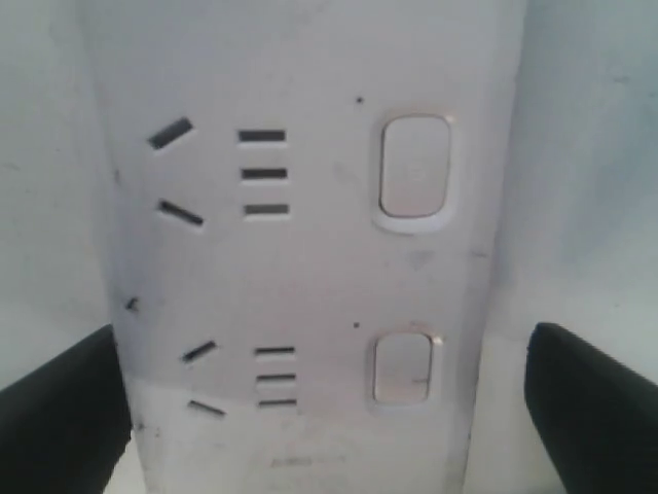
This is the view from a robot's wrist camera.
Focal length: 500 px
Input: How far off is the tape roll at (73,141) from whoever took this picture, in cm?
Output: not visible
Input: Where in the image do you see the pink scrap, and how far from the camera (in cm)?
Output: not visible
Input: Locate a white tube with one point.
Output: not in this picture
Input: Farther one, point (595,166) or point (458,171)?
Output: point (595,166)
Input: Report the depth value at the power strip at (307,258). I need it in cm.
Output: 8.6 cm
